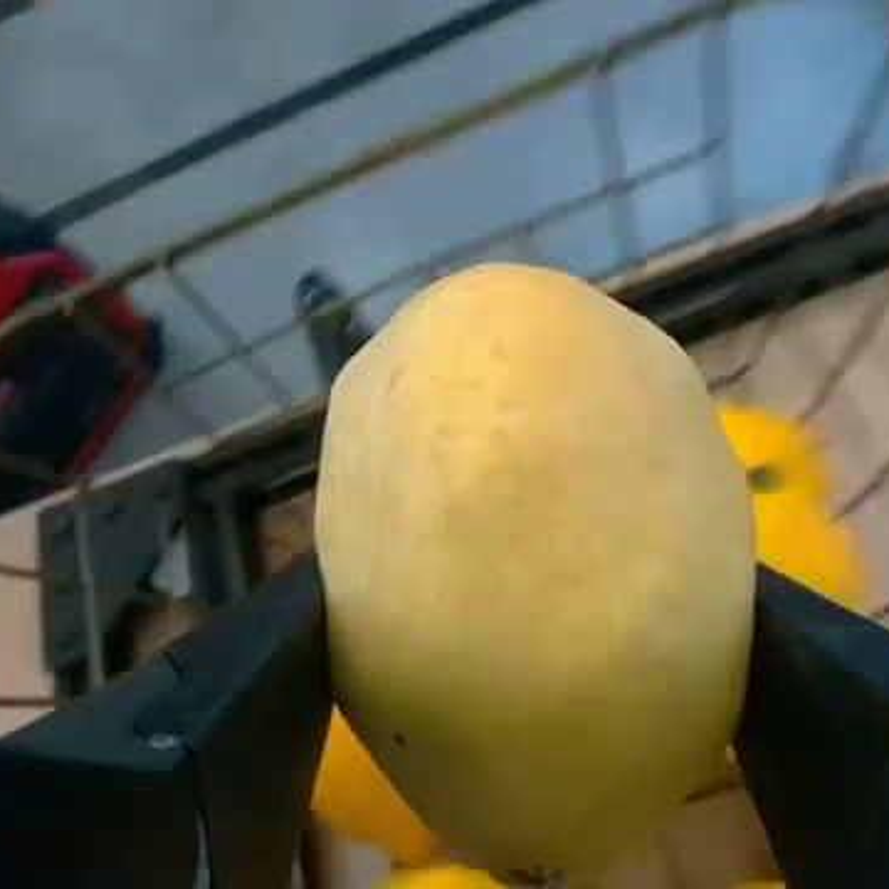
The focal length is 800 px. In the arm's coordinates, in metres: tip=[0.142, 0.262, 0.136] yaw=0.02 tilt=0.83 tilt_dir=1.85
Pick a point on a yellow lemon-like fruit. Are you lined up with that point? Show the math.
Yellow lemon-like fruit: at (539, 569)
Spot straight below the gripper: (530, 591)
Gap right in the image ≈ 0.006 m
Gap up in the image ≈ -0.005 m (measured parallel to the ground, though from here the point appears above the landing spot)
Image right, in the arm's axes = (cos(yaw), sin(yaw)) = (cos(0.02), sin(0.02)) = (1.000, 0.020)
Image up, in the arm's axes = (-sin(yaw), cos(yaw)) = (-0.020, 1.000)
Move = gap right × image right + gap up × image up = 0.006 × (1.000, 0.020) + (-0.005) × (-0.020, 1.000) = (0.006, -0.005) m
New position = tip + move = (0.142, 0.262) + (0.006, -0.005) = (0.148, 0.257) m
Length of the move = √(0.006² + (-0.005)²) = 0.008 m
Lined up (within 0.02 m)? 0.008 < 0.02, so yes
